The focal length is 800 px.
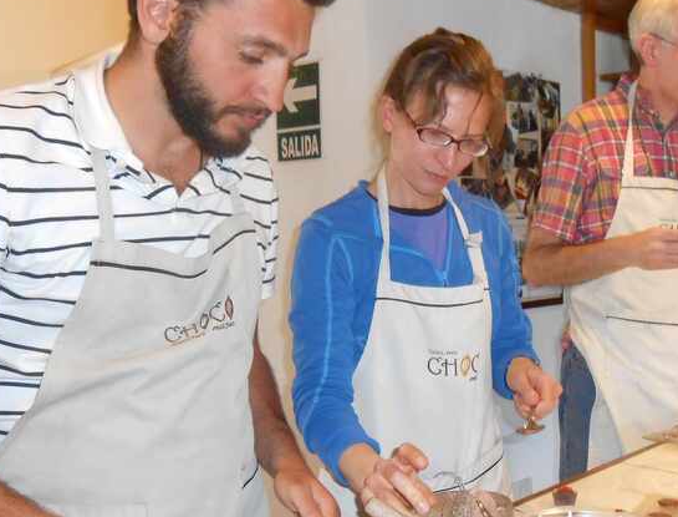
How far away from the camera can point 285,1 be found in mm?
1029

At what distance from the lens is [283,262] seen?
2.68 meters

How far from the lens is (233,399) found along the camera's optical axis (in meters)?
1.14

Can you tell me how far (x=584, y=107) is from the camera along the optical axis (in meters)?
1.96

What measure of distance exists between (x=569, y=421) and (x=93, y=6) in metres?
3.21

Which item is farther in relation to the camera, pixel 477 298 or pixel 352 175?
pixel 352 175

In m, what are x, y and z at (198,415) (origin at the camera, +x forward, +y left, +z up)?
(1.07, 0.19, -0.21)

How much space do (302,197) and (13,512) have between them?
1.98 metres

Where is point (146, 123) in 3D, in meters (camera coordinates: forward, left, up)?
(1.08, 0.25, 0.17)

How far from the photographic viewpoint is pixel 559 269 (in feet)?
6.14

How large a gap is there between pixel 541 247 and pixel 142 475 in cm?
121

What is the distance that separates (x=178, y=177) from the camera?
3.76 ft

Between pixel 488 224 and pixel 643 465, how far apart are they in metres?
0.56

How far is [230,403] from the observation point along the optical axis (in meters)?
1.13

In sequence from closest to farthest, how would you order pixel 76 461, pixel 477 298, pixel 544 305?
pixel 76 461 → pixel 477 298 → pixel 544 305

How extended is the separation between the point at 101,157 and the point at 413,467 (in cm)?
56

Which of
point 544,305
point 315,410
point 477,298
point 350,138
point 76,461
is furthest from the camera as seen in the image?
point 544,305

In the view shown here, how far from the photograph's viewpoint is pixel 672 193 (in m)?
1.92

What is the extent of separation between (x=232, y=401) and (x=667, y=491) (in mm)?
719

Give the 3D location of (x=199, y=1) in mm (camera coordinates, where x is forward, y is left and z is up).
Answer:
(1006, 167, 310)

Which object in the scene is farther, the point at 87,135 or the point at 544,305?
the point at 544,305

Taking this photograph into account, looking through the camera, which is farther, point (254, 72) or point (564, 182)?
point (564, 182)

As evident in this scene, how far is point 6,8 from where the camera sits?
12.7 feet
